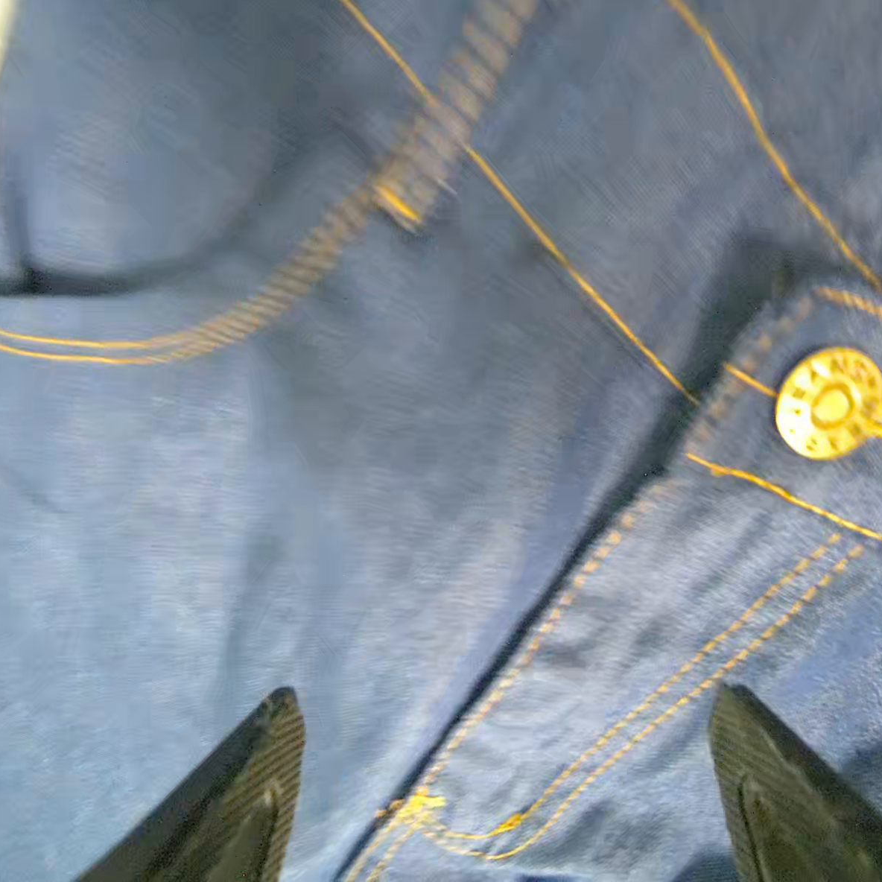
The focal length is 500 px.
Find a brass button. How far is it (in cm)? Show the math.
Location: (829, 401)
Opposite edges: (856, 350), (867, 440)
Span in pixels = √((867 − 856)² + (440 − 350)²) = 91 px
Real span ≈ 1.8 cm
Distance from the camera = focal length × real span / span in pixels = 500 × 1.8 / 91 = 9.9 cm
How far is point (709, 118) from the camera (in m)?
0.095
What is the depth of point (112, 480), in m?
0.156
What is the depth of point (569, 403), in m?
0.118
